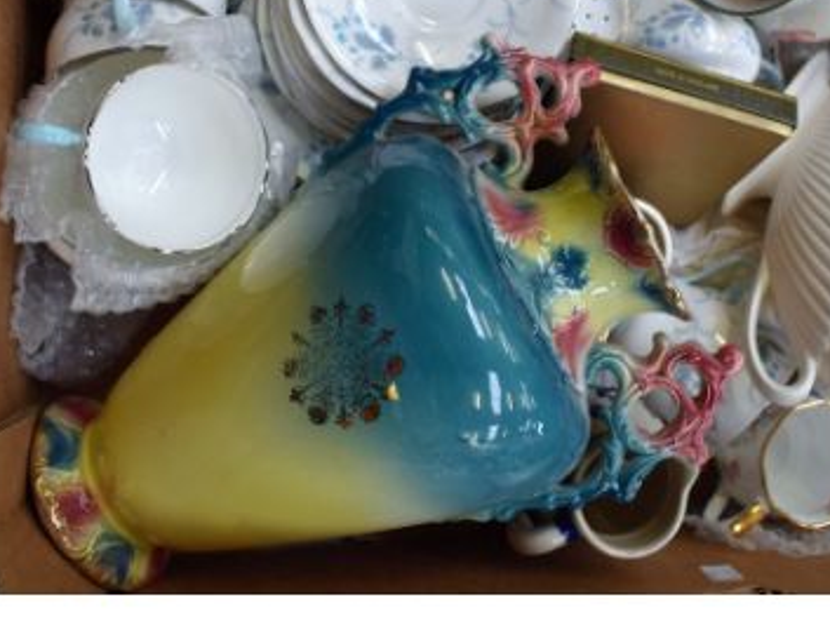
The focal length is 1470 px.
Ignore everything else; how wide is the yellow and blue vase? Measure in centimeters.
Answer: I'd say 17 centimeters.
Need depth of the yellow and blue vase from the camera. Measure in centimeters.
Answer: About 63 centimeters.
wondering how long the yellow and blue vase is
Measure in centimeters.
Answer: close to 30 centimeters
